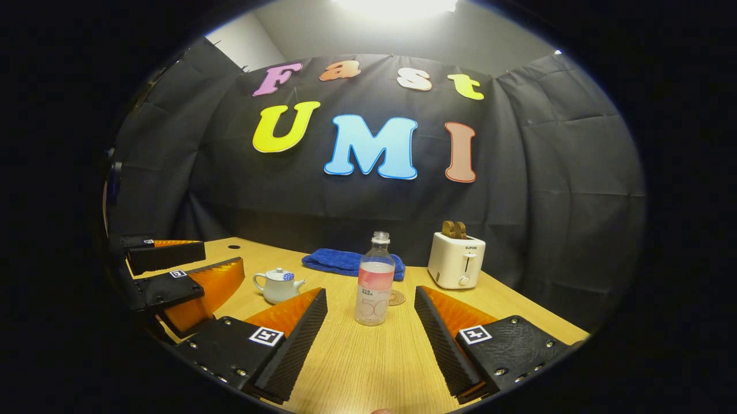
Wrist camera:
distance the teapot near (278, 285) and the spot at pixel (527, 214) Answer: 973 millimetres.
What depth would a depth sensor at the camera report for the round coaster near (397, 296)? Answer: 397 millimetres.
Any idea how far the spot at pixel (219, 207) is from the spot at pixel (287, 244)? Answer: 388 millimetres.
